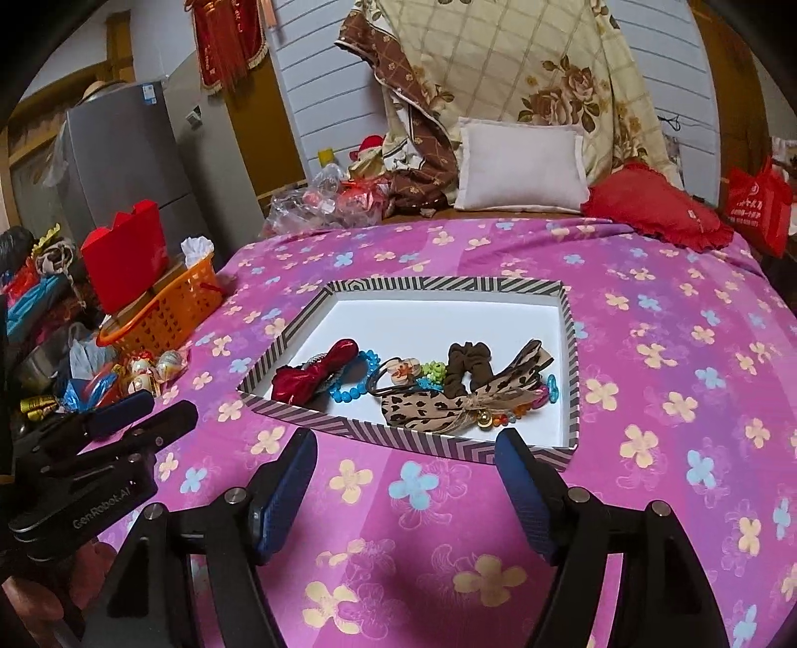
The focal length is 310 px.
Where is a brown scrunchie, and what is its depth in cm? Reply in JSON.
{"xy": [466, 367], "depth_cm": 27.2}
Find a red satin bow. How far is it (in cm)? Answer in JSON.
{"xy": [314, 377], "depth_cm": 29.5}
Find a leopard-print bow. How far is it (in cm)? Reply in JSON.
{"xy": [434, 406], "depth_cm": 24.1}
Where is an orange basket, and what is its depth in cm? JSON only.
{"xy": [170, 309], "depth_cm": 47.8}
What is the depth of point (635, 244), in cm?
44.1
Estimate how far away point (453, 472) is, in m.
0.224
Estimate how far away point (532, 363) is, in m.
0.234
